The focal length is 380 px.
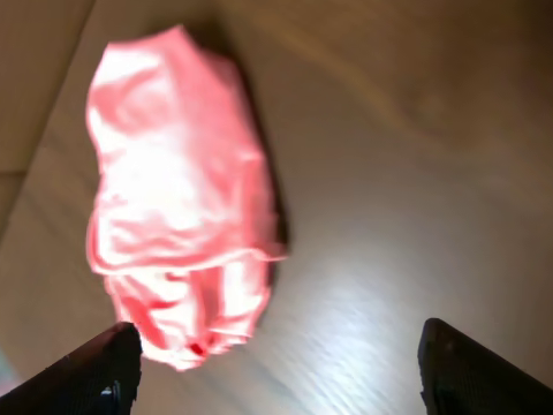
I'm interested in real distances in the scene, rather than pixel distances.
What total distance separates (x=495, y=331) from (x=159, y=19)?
11.59 inches

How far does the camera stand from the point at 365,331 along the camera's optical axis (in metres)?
0.23

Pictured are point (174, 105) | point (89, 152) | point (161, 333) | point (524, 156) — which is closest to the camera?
point (524, 156)

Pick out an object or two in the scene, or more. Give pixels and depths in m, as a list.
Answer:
- pink crumpled garment (182, 183): 0.226 m

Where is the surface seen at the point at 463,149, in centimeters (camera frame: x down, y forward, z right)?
(-3.1, 19.9, 9.9)

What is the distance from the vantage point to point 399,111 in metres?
0.21

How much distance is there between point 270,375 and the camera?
0.882 ft

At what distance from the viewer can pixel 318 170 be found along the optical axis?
233 mm

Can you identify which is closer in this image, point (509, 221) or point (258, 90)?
point (509, 221)

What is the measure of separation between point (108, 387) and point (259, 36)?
0.22 m

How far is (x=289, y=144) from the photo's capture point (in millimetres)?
239

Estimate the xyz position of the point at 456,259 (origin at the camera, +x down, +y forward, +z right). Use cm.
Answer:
(2.9, 20.7, 10.0)

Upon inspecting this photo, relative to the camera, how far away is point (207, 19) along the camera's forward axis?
251mm

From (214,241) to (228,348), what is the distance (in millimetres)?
100

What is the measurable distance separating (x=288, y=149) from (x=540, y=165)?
136 millimetres

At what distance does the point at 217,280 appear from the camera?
24.4cm

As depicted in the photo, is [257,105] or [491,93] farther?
[257,105]

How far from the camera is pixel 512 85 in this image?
0.611ft
